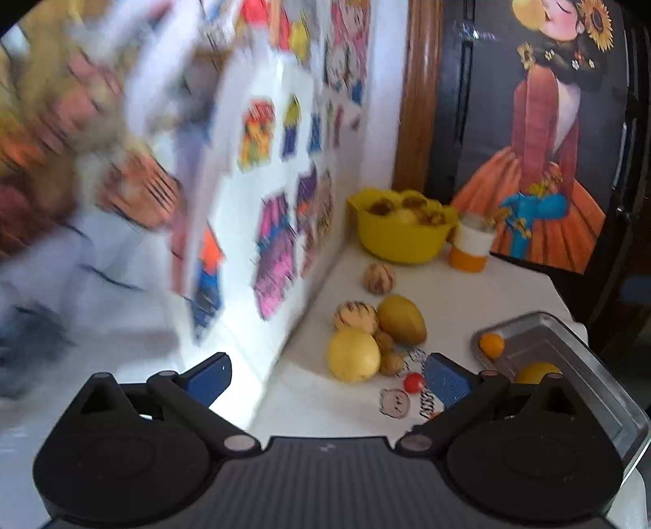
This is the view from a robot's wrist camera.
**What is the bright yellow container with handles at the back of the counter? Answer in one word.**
Bowl

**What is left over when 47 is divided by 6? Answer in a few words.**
A remainder of 5

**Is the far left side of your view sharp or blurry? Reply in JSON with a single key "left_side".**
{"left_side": "blurry"}

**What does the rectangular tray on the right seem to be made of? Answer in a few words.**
Shiny grey metal

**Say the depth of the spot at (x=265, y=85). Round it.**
Roughly 17 cm.

